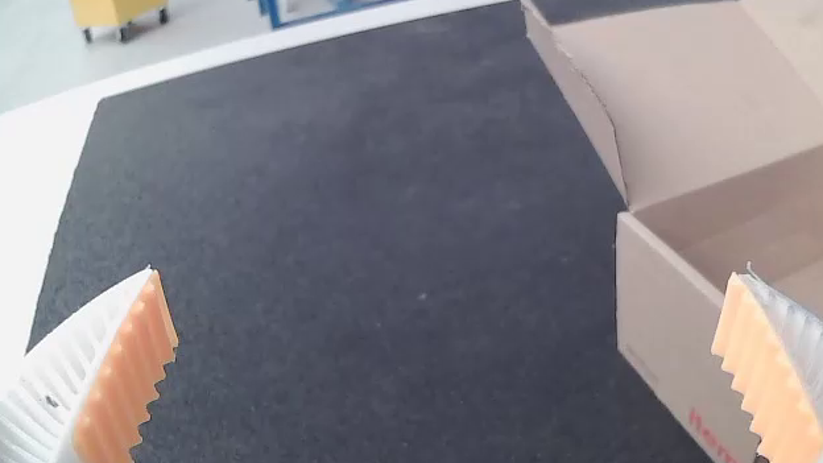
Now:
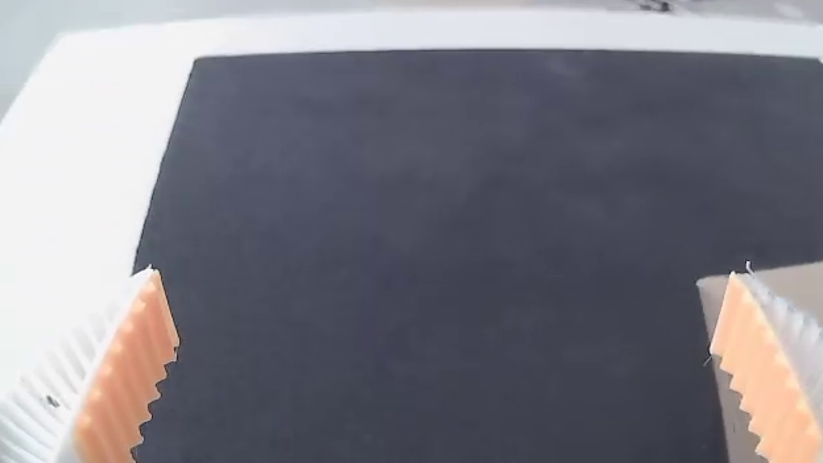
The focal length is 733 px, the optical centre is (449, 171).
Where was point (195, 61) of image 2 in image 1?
[99, 102]
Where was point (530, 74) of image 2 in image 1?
[401, 38]
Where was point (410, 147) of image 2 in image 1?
[294, 108]
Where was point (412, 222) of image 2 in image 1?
[299, 154]
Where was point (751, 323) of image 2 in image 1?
on the gripper
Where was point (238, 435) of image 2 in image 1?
hidden
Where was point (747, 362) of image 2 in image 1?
on the gripper
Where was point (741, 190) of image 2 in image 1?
hidden
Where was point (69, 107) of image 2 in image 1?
out of view
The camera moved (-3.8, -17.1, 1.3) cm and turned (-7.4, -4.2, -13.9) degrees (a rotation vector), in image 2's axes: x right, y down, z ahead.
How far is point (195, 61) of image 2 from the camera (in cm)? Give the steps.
In image 1: (99, 102)
Lens distortion: too large to triangulate
Depth by eye ≈ 88.5 cm
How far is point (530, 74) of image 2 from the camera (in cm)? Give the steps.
In image 1: (401, 38)
Lens distortion: small
Corrected for the turn = (401, 38) rotated by (7.4, 4.2, 13.9) degrees = (500, -63)
Disparity in y = -63 − 74 = -137 px
Pixels from centre = -63 − 171 = -234 px
Depth = (focal length × move down − pixels from centre × move ahead) / disparity = (733 × (-17.1) − (-234) × 1.3) / (-137) = (-12534.3 − (-304.2)) / (-137) = -12230.1 / (-137) = 89.3 cm
